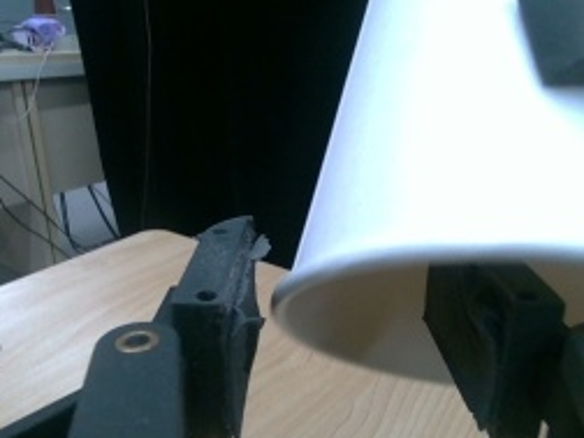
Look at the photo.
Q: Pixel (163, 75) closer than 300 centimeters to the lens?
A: Yes
